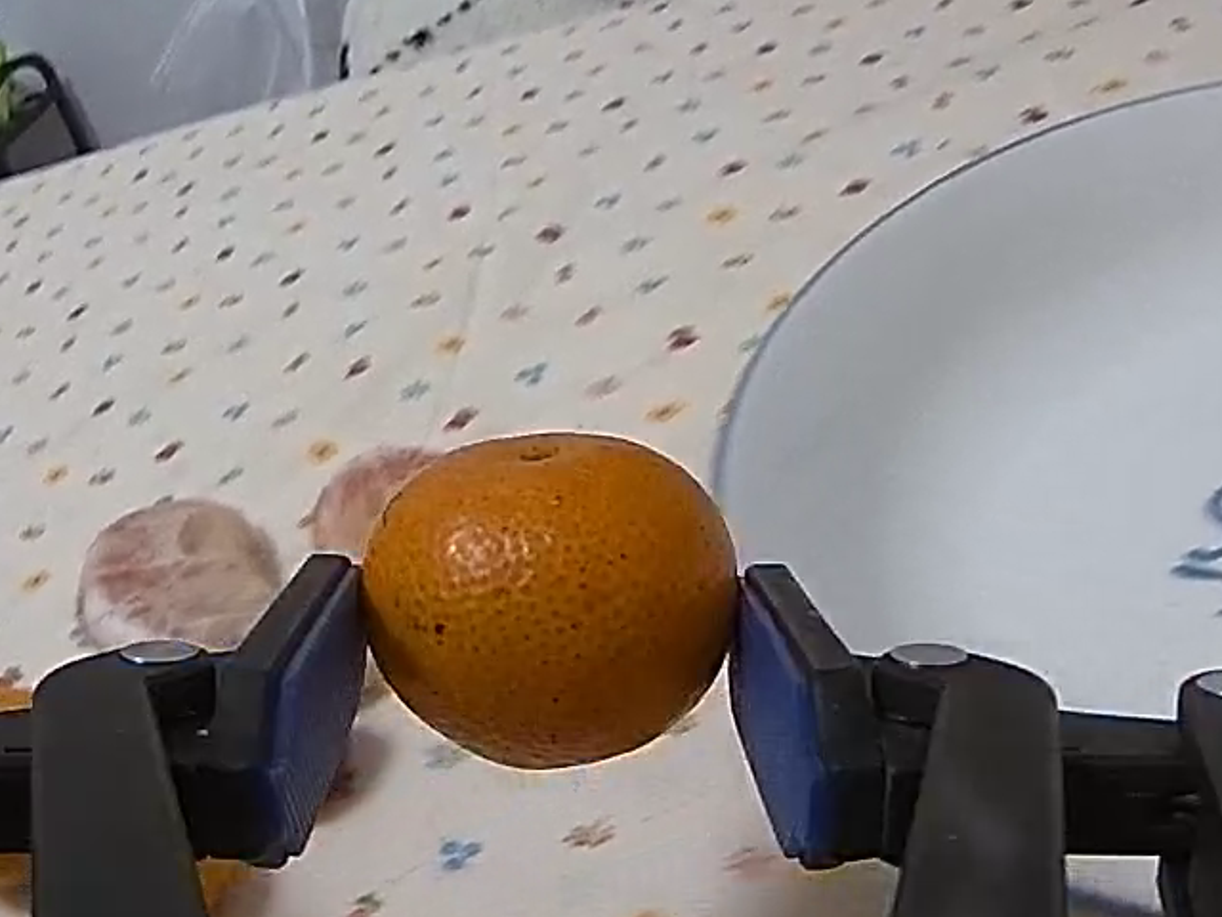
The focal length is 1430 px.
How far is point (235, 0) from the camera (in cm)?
162.5
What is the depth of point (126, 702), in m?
0.090
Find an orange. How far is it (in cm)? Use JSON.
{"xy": [548, 597], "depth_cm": 12.6}
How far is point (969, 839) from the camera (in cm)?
7.3
